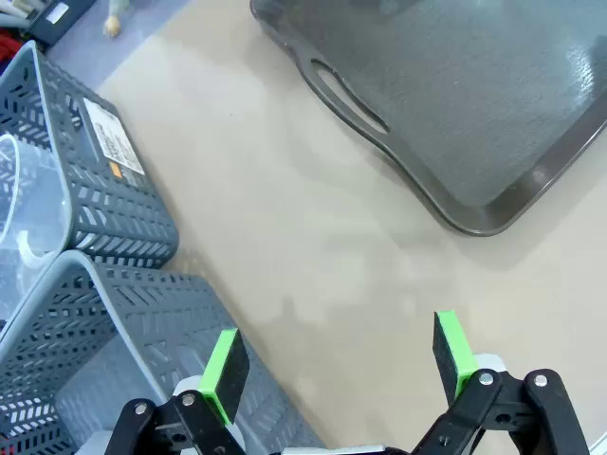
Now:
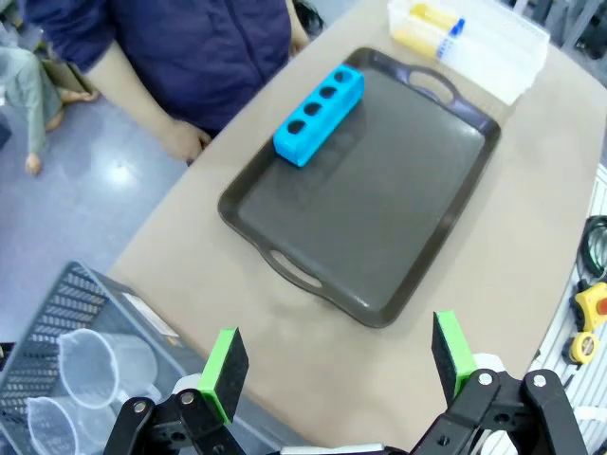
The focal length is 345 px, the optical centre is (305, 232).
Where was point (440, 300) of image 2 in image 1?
[577, 225]
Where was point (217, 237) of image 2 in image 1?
[242, 44]
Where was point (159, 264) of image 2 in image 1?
[156, 78]
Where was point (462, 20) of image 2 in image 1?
out of view
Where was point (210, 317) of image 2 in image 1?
[196, 155]
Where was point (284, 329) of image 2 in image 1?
[303, 196]
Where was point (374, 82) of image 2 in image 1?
out of view
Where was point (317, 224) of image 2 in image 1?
[401, 43]
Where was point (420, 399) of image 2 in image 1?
hidden
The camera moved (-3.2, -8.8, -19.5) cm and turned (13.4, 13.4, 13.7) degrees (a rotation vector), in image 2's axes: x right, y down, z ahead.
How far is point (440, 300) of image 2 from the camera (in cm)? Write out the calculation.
Match in image 1: (577, 225)
Lens distortion: too large to triangulate
Depth by eye ≈ 44.2 cm
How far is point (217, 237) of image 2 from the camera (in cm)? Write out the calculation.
Match in image 1: (242, 44)
Lens distortion: too large to triangulate
Depth by eye ≈ 48.5 cm
